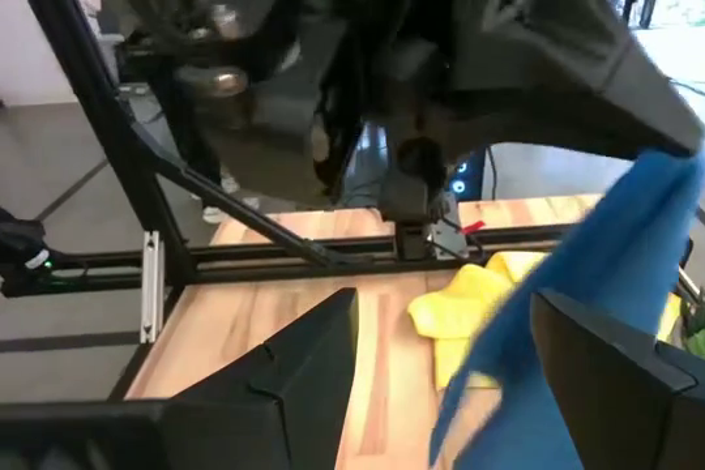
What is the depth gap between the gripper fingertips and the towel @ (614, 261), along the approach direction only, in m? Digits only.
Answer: 0.02
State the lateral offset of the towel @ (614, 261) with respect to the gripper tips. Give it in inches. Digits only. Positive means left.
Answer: -2
